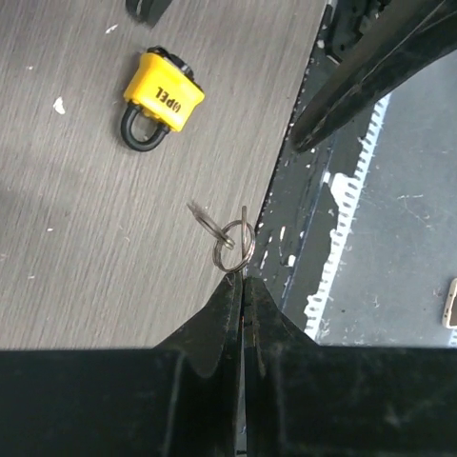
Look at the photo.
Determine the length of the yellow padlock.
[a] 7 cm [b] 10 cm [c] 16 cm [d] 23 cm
[a]
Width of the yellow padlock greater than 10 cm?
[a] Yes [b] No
[b]
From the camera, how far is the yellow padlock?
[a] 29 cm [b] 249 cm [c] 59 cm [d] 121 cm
[a]
